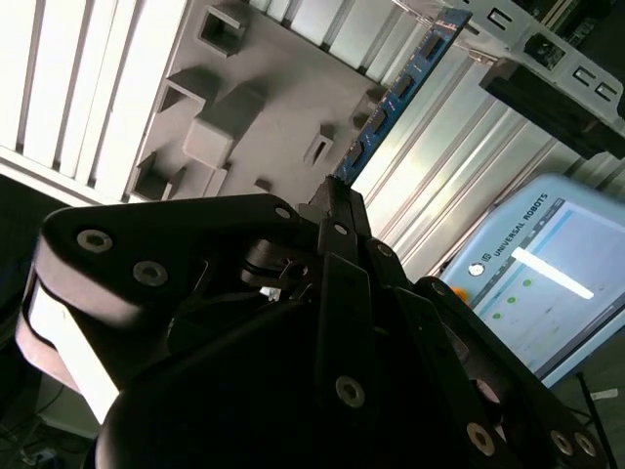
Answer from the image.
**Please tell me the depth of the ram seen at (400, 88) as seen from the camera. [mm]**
Its depth is about 161 mm.

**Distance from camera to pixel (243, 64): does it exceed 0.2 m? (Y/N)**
Y

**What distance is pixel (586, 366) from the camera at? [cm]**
170.7 cm.

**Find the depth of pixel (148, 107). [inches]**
Maybe 15.0 in.

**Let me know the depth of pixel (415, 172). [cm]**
40.2 cm from the camera.

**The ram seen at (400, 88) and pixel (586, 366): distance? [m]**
Approximately 2.061 m.

